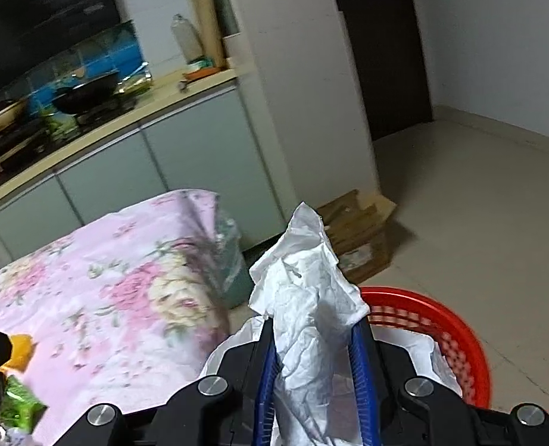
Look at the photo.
(1) Which one is farther, camera-wise: the spot at pixel (x=18, y=225) or the spot at pixel (x=309, y=364)? Answer in a sentence.
Solution: That's the spot at pixel (x=18, y=225).
(2) I want the one farther from the camera, the spot at pixel (x=358, y=323) or the spot at pixel (x=286, y=103). Answer in a sentence.
Solution: The spot at pixel (x=286, y=103) is the more distant one.
(3) In this picture, how far from the camera is the spot at pixel (x=290, y=71)? Tell me briefly.
Solution: Somewhere near 104.3 cm.
(4) Distance of the spot at pixel (x=370, y=171) from the lens? Tell me briefly.
Solution: Close to 129.2 cm.
(5) what is distance of the spot at pixel (x=486, y=55) to the camera
Answer in a sentence.
Solution: It's 166.4 cm away.
(6) How far does the spot at pixel (x=286, y=103) sit from the spot at pixel (x=370, y=171)? Answer in a sentence.
Solution: It's about 41.3 cm.
